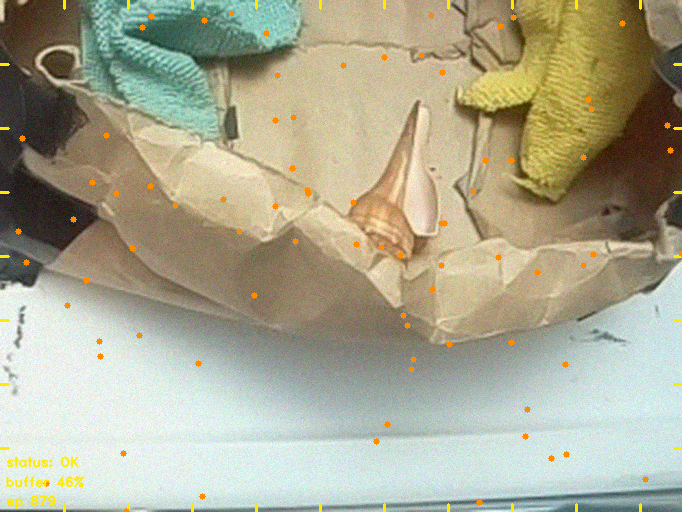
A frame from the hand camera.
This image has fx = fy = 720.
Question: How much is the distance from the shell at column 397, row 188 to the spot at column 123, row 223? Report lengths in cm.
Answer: 12.9 centimetres

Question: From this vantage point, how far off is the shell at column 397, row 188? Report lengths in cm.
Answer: I'd estimate 28.7 centimetres.

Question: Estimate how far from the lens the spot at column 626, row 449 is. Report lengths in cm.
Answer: Close to 29.3 centimetres.

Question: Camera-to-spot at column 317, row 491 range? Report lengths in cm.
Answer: Looks like 27.5 centimetres.

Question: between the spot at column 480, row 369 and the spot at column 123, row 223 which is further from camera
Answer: My answer is the spot at column 480, row 369.

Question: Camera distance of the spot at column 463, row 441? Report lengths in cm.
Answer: About 28.5 centimetres from the camera.

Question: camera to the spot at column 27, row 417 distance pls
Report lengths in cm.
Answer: Depth: 26.6 centimetres.

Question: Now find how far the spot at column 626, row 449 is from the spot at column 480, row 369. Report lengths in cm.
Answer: That's roughly 6.6 centimetres.

